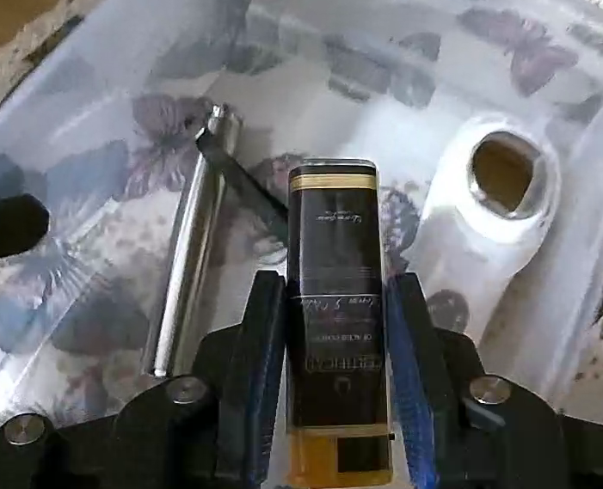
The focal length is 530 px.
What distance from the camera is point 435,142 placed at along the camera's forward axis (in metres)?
0.204

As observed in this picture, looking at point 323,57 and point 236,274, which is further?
point 323,57

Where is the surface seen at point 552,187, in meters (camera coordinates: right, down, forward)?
(0.080, -0.016, 0.155)

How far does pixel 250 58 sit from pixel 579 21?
141 millimetres

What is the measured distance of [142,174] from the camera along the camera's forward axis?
20.5cm

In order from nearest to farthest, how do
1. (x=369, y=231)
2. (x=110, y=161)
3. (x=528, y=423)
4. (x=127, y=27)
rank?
(x=528, y=423) < (x=369, y=231) < (x=127, y=27) < (x=110, y=161)

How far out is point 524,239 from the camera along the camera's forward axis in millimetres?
150

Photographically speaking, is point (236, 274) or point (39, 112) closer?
point (39, 112)

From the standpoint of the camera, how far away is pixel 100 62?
0.502 ft

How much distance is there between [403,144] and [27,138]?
138 millimetres

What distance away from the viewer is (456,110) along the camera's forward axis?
0.209m

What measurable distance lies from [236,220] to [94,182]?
6.3 centimetres

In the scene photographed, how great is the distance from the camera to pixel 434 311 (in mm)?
156

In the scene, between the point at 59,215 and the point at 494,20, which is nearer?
the point at 494,20

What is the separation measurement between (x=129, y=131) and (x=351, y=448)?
16.1cm

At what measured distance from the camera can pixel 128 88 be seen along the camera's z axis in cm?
17.9

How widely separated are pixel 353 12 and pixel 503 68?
0.064m

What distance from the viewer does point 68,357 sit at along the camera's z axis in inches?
6.97

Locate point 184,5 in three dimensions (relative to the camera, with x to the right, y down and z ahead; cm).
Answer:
(-4.4, -8.6, 17.7)

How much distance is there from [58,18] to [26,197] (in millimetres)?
172

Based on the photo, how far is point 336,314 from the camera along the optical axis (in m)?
0.119

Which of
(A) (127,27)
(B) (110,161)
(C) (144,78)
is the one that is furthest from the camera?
(B) (110,161)

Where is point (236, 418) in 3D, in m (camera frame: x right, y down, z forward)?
(-0.010, 0.027, 0.080)
